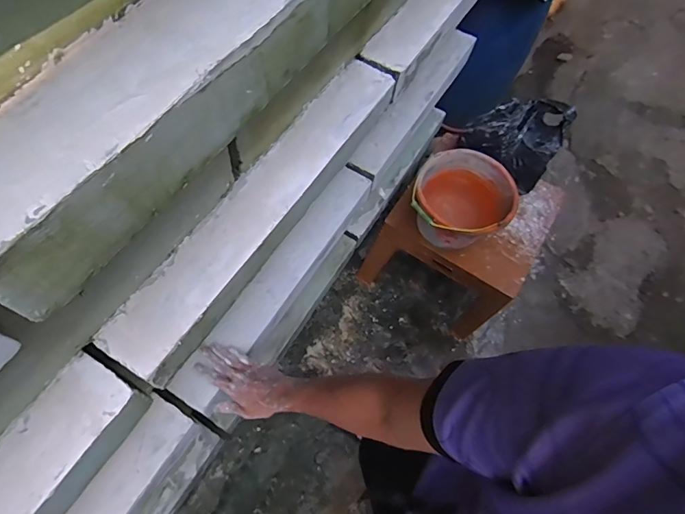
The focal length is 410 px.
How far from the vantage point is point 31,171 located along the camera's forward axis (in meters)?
0.236

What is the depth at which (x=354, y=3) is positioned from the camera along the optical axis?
1.407ft

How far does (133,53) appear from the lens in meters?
0.284

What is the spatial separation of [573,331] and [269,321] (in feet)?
4.395

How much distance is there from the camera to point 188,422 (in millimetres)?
690

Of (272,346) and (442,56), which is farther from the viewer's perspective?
(442,56)

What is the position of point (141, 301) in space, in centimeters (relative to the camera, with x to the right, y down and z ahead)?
(-24.3, 5.4, 48.8)

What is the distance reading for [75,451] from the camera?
0.416 m

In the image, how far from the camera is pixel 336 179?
0.943 meters

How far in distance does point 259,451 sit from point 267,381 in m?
0.835

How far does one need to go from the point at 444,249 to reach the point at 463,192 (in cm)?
17.7

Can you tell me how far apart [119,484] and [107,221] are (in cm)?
55.5

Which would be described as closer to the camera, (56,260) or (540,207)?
(56,260)

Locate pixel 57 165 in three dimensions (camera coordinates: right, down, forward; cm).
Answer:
(-17.0, -5.5, 23.9)

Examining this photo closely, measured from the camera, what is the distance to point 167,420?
68.0 centimetres

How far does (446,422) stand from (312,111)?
1.643ft

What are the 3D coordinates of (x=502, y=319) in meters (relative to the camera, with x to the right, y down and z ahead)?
(0.640, 0.249, 1.702)

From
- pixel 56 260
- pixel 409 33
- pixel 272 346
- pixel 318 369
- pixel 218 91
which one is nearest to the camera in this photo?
pixel 56 260

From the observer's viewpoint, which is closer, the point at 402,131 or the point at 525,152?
the point at 402,131

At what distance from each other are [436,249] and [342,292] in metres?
0.509

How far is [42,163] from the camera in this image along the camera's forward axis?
0.239m

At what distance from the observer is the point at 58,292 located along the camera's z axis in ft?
0.871

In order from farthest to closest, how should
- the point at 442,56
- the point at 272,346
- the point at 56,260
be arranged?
the point at 442,56 → the point at 272,346 → the point at 56,260
